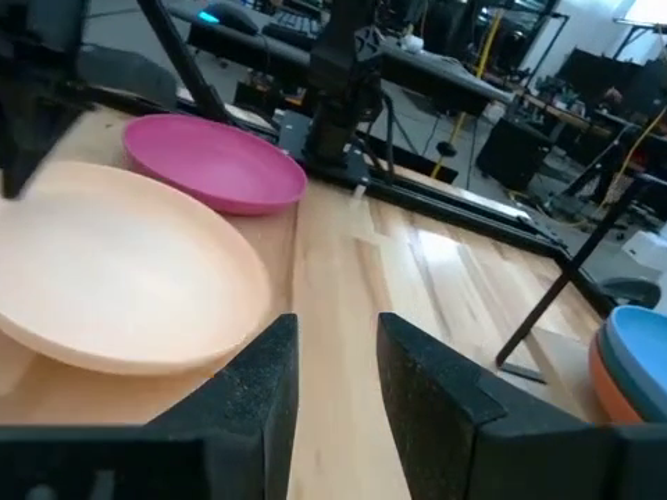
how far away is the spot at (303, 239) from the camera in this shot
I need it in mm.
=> 438 mm
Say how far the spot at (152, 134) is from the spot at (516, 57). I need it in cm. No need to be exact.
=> 493 cm
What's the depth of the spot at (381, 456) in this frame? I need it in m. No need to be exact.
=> 0.26 m
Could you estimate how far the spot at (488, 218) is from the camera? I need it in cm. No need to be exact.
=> 66 cm
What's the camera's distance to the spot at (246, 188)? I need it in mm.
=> 472 mm
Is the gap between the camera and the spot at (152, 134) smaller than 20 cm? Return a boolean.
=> false
